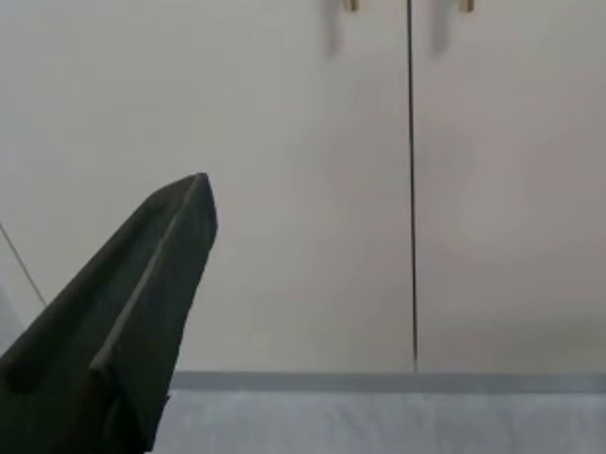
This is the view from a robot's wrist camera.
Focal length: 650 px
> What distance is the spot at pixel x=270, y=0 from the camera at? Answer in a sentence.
The spot at pixel x=270, y=0 lies at roughly 0.496 metres from the camera.
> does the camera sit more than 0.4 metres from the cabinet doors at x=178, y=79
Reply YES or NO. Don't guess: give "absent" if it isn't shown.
YES
